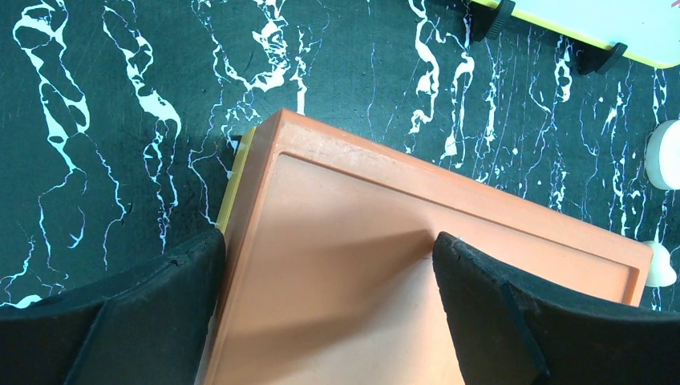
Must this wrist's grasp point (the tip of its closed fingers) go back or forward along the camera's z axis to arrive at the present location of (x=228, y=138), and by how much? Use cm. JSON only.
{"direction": "forward", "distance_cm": 10.4}

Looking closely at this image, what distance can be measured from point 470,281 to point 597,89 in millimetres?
394

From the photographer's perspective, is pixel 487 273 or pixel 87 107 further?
pixel 87 107

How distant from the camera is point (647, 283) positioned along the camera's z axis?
0.412 meters

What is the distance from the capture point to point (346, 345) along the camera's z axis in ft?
0.471

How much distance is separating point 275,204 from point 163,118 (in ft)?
0.519

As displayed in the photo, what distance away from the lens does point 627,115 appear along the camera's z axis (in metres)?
0.402

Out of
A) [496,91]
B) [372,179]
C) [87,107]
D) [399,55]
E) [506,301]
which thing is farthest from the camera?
[496,91]

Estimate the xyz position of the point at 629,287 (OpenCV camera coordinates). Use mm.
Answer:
(170, 53, 197)

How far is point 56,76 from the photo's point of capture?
0.215 m

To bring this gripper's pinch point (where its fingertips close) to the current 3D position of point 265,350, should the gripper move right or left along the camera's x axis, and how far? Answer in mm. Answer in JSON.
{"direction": "left", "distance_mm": 24}

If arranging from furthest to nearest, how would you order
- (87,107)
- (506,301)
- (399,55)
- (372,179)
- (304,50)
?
(399,55) → (304,50) → (87,107) → (372,179) → (506,301)

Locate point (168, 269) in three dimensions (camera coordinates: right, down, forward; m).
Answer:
(-0.047, 0.021, 0.099)

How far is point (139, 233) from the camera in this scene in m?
0.240

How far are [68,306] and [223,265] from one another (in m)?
0.077

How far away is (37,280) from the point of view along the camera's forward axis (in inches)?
8.75

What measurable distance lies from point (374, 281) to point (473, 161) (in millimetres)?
232

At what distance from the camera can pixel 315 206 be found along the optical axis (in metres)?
0.131

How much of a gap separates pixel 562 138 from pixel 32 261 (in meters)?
0.476

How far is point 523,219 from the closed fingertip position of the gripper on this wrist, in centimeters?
9.2

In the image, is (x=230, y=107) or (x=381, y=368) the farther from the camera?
(x=230, y=107)

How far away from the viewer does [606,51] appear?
0.342 m

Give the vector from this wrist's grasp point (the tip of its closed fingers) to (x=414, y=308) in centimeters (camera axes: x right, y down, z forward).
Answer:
(3.8, 3.2, 0.3)

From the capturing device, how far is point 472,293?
109mm

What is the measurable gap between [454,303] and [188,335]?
0.301 feet

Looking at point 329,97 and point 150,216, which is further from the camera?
point 329,97

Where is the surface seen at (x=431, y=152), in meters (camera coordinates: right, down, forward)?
(0.088, -0.039, 0.314)
